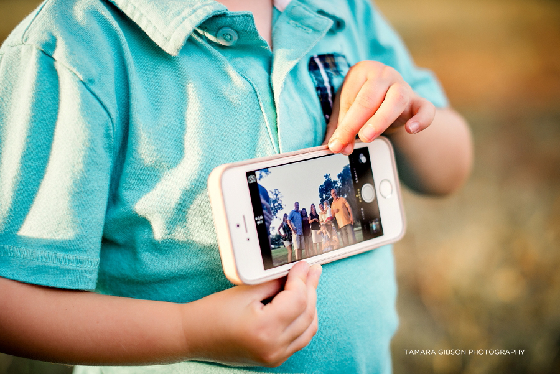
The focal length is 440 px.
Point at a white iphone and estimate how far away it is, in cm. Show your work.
Pixel: (305, 208)
Endpoints: (217, 230), (398, 187)
Apparent size = √((398 − 217)² + (230 − 187)²) = 186 px
Physical size ≈ 12.2 cm
Depth = focal length × physical size ÷ apparent size = 440 × 12.2 ÷ 186 = 28.9 cm
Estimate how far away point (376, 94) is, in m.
0.283
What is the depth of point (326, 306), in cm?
28.8
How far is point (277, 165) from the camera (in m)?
0.279
